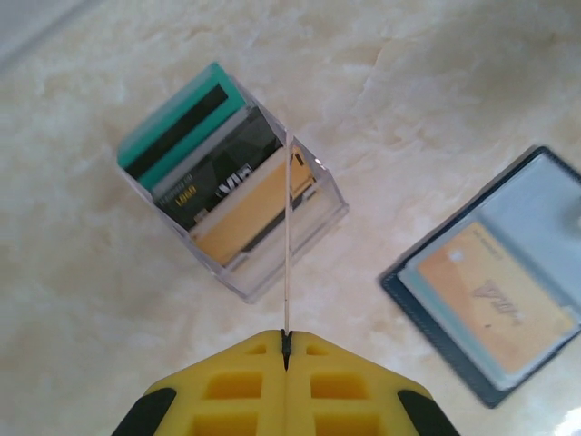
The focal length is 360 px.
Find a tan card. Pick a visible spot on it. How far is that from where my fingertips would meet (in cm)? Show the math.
Where the fingertips would meet: pixel (287, 351), depth ≈ 9.4 cm
Tan card: pixel (507, 311), depth ≈ 22.9 cm
Forward = object depth - fingertip depth = 22.9 - 9.4 = 13.5 cm
Right of the fingertips ≈ 14.3 cm
Down from the fingertips ≈ 2.4 cm
Straight-line distance = √(forward² + right² + down²) = √(13.5² + 14.3² + 2.4²) = 19.8 cm
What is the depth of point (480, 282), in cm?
23.6
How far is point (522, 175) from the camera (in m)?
0.250
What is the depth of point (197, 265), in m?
0.282
